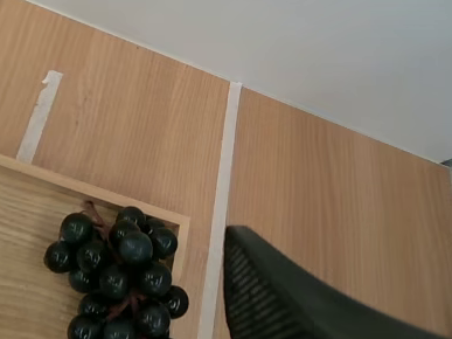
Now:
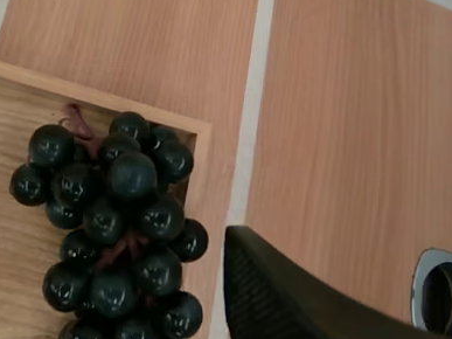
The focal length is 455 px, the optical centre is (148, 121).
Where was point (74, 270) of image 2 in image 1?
[91, 319]
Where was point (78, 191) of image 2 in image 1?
[97, 259]
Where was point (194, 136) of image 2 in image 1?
[177, 226]
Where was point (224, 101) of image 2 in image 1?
[200, 202]
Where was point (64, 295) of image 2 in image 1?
[84, 337]
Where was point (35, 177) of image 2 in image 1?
[64, 250]
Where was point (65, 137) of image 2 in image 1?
[87, 222]
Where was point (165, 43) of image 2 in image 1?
[155, 159]
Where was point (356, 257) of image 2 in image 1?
hidden
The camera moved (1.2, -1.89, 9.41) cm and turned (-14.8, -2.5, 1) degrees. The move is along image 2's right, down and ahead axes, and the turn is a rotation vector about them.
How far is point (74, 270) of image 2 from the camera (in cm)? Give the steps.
In image 1: (91, 319)
Lens distortion: small
Corrected for the turn = (91, 319) rotated by (14.8, 2.5, -1) degrees = (117, 191)
Disparity in y = 191 - 270 = -79 px
Pixels from centre = 191 - 121 = 70 px
Depth = (focal length * move down - pixels from centre * move ahead) / disparity = (455 * (-1.89) - 70 * 9.41) / (-79) = (-859.95 - 658.7) / (-79) = -1518.65 / (-79) = 19.2 cm
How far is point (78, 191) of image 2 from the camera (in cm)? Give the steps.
In image 1: (97, 259)
Lens distortion: small
Corrected for the turn = (97, 259) rotated by (14.8, 2.5, -1) degrees = (120, 138)
Disparity in y = 138 - 191 = -53 px
Pixels from centre = 138 - 121 = 17 px
Depth = (focal length * move down - pixels from centre * move ahead) / disparity = (455 * (-1.89) - 17 * 9.41) / (-53) = (-859.95 - 159.97) / (-53) = -1019.92 / (-53) = 19.2 cm
